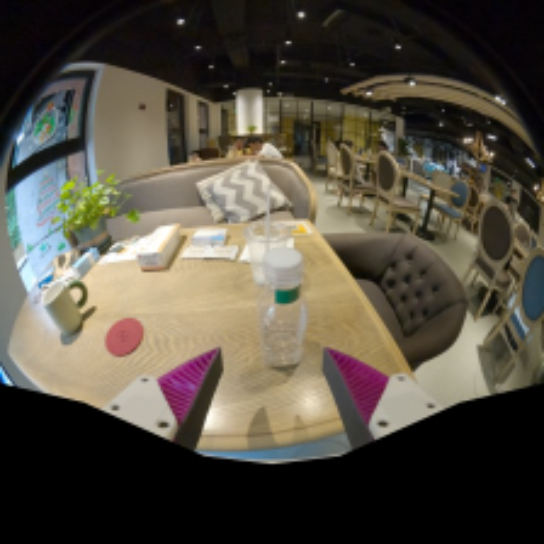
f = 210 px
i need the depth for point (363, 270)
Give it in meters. 0.831 m
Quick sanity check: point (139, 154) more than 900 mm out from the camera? Yes
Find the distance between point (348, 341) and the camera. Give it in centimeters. 30.9 cm
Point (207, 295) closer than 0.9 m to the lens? Yes
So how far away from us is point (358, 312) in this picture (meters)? 0.362 m
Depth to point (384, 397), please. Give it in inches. 3.1 in
